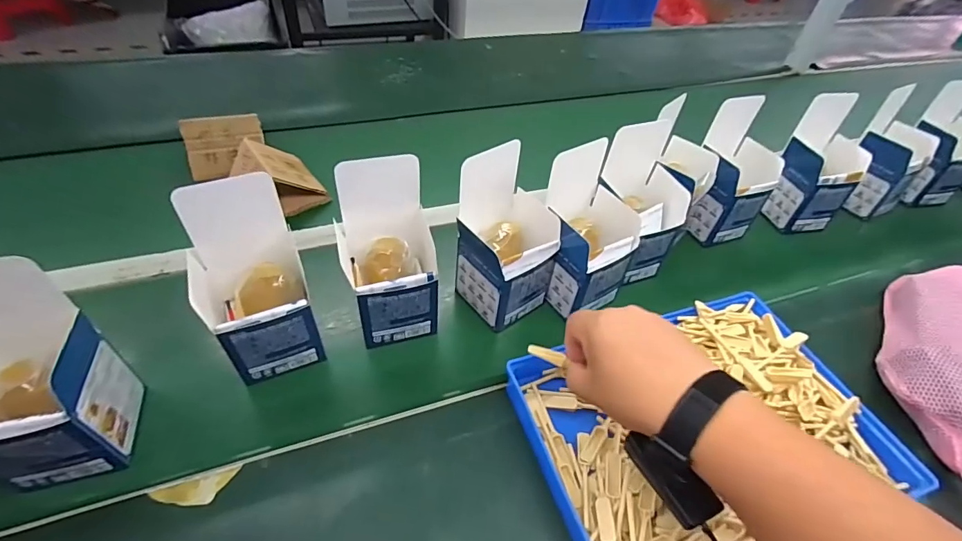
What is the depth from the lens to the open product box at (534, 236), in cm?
50.2
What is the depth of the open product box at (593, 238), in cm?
51.2
